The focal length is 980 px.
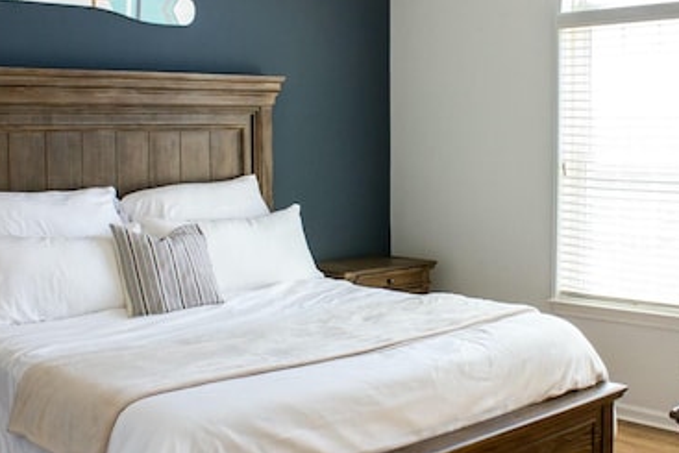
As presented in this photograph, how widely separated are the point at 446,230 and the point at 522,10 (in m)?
1.26

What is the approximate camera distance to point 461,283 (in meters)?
5.33

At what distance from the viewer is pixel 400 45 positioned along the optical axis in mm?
5529

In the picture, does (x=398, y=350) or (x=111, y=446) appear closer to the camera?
(x=111, y=446)

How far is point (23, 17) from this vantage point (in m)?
4.16

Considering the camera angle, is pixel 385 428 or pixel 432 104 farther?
pixel 432 104

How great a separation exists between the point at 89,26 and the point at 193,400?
2.33 m

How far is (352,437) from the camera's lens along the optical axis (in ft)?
9.18

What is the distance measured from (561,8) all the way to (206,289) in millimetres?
2201

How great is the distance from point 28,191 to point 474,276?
2.35 m

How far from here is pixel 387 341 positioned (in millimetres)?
3264

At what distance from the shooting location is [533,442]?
10.7 ft

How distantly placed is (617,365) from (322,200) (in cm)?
175

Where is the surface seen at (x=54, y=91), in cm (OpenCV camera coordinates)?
(-120, -57, 414)

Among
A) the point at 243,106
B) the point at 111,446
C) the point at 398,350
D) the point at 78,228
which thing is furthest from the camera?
the point at 243,106

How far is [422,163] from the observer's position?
547 centimetres

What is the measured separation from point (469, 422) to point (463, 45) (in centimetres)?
258

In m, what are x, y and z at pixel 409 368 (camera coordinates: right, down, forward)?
(0.21, 0.43, 3.01)

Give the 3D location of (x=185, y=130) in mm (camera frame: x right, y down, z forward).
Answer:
(-722, -454, 4634)

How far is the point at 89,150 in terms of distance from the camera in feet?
14.2

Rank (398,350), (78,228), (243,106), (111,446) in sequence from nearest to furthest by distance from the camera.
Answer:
(111,446) → (398,350) → (78,228) → (243,106)

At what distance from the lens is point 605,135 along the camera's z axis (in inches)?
182

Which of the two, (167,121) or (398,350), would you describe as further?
(167,121)
